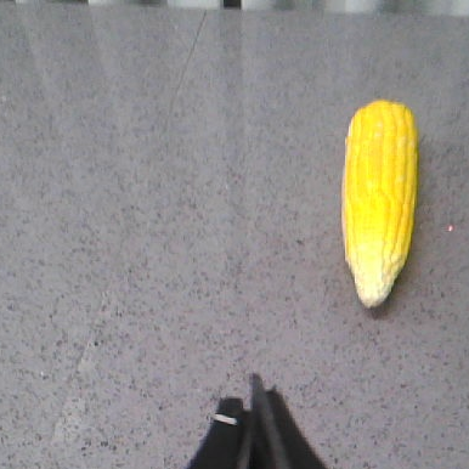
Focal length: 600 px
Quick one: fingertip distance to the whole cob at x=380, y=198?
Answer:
The gap between the jaw tips and the whole cob at x=380, y=198 is about 0.293 m.
